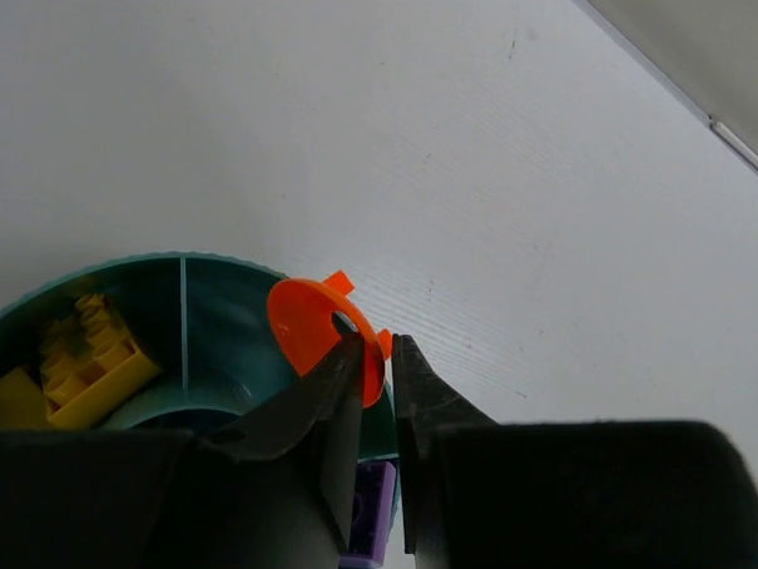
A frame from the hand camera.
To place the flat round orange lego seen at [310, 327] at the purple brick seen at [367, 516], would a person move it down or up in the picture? down
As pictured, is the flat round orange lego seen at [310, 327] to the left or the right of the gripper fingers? left
